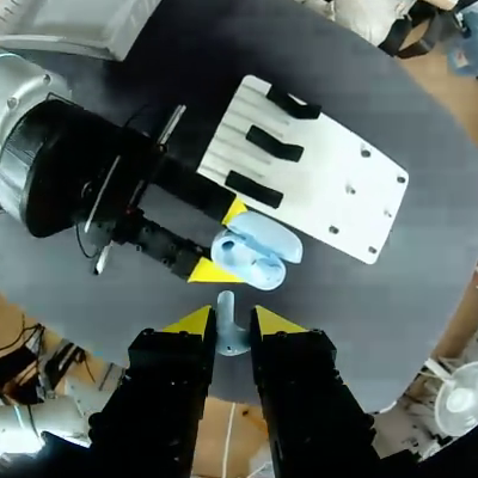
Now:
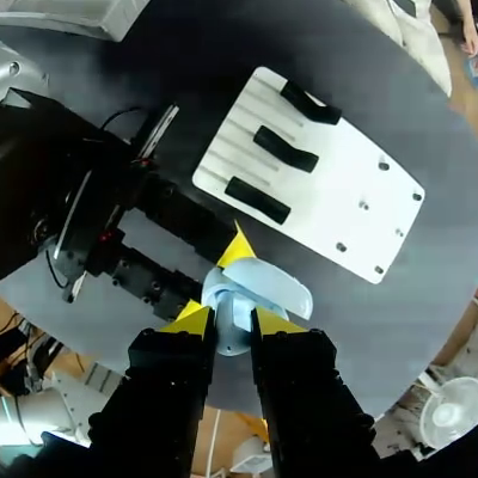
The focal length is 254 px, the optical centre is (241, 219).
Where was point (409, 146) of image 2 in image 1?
[388, 134]
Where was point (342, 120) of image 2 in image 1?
[322, 115]
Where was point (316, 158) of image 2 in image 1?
[301, 149]
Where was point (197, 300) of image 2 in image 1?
[208, 258]
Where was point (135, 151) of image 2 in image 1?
[153, 140]
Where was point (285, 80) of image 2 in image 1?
[269, 85]
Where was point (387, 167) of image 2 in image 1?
[369, 154]
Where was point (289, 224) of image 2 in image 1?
[283, 208]
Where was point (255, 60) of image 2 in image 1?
[242, 70]
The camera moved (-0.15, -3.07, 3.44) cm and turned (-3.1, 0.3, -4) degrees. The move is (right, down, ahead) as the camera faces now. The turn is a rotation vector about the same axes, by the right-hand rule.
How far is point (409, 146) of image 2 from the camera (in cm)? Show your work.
Match in image 1: (388, 134)
Lens distortion: too large to triangulate
Estimated depth ≈ 29.8 cm
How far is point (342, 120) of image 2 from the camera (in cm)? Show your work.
Match in image 1: (322, 115)
Lens distortion: too large to triangulate
Estimated depth ≈ 27.5 cm
